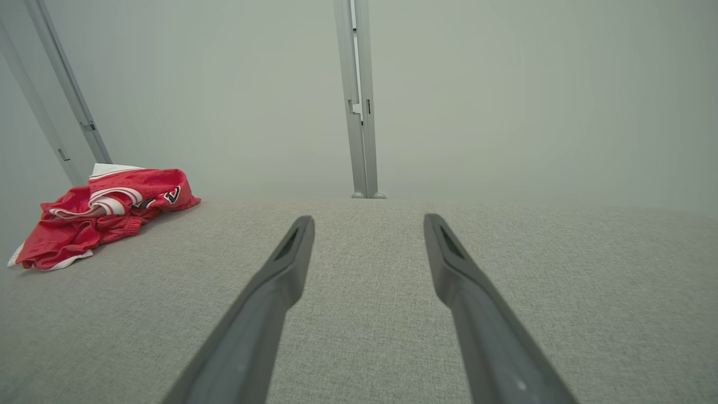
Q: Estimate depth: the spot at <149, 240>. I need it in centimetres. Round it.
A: 42
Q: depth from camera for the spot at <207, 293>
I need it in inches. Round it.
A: 12
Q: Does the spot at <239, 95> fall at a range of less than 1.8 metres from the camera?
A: Yes
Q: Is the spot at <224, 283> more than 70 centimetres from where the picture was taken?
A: No
